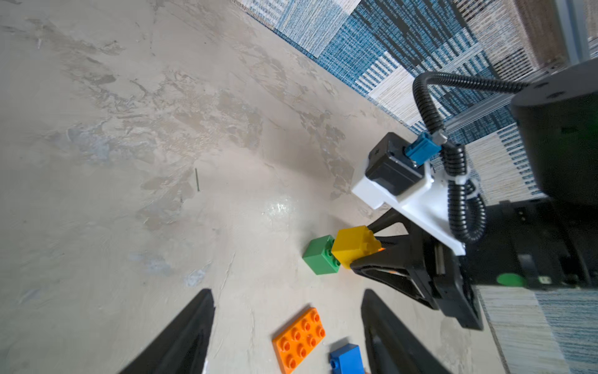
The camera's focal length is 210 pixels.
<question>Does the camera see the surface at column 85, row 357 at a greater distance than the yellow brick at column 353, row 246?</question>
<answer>Nope</answer>
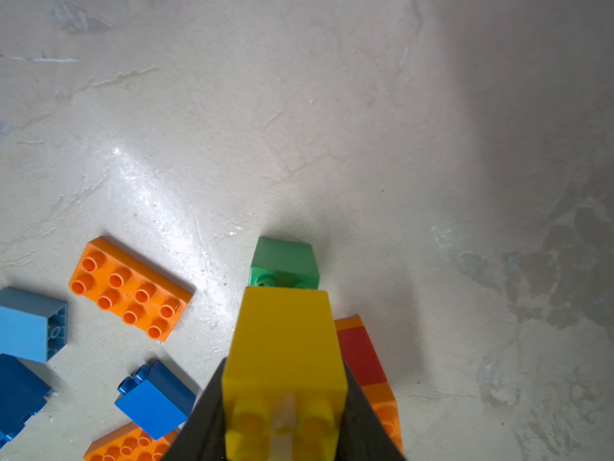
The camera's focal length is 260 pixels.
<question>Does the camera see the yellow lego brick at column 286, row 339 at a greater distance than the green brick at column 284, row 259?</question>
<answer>Nope</answer>
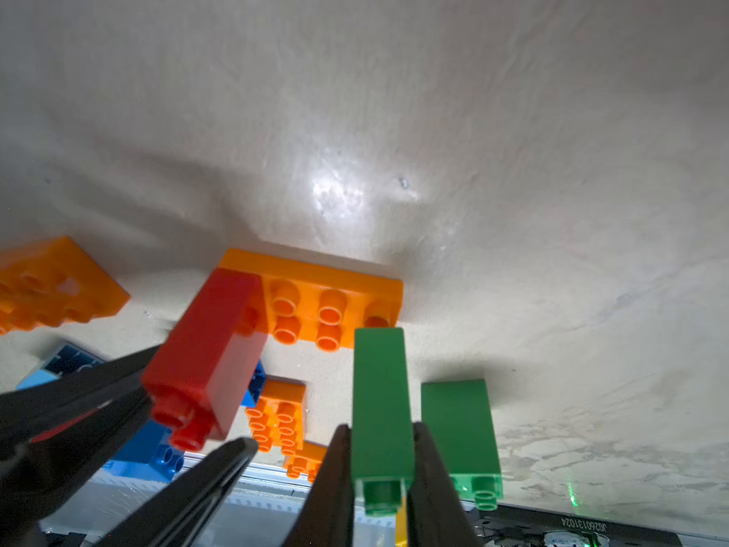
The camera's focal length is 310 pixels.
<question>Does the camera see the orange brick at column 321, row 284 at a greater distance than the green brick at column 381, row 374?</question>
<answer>Yep</answer>
